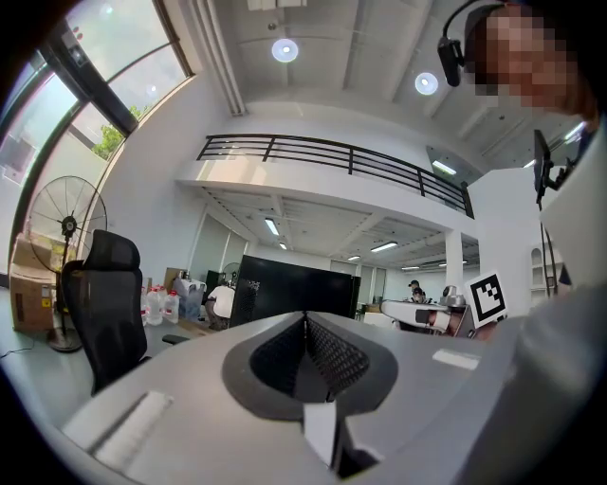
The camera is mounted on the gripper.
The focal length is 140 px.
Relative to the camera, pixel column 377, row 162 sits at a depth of 90 in.
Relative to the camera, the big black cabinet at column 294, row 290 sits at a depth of 16 in.
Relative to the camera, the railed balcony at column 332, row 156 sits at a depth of 91 in.
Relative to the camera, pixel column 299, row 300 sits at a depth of 16 in.
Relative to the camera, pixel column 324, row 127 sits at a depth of 99 in.
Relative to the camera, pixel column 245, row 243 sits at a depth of 235 in.
